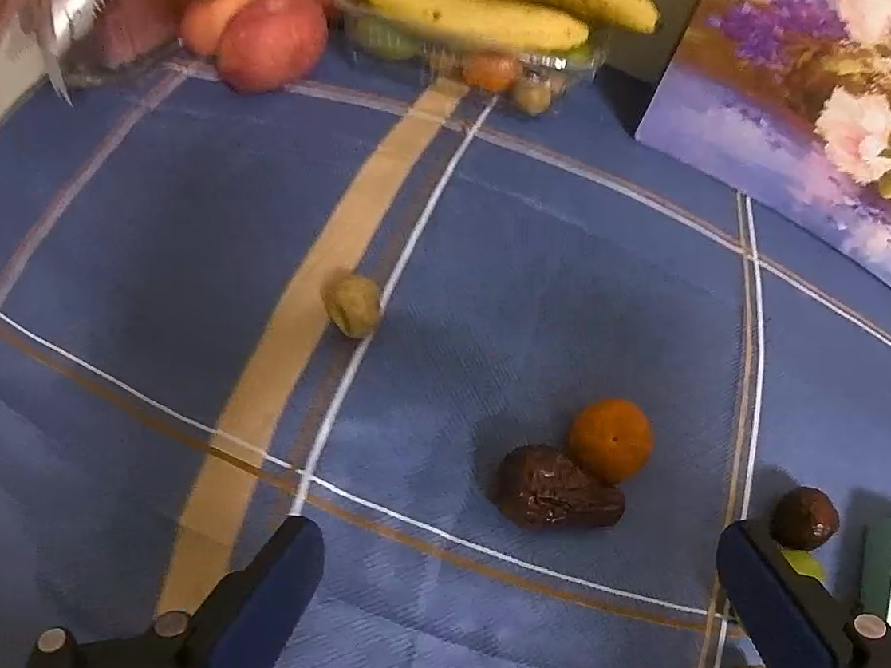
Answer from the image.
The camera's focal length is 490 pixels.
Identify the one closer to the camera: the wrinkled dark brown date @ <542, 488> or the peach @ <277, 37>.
The wrinkled dark brown date
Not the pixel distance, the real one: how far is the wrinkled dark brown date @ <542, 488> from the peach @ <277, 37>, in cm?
29.9 cm
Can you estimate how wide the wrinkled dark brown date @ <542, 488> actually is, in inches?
1.2 in
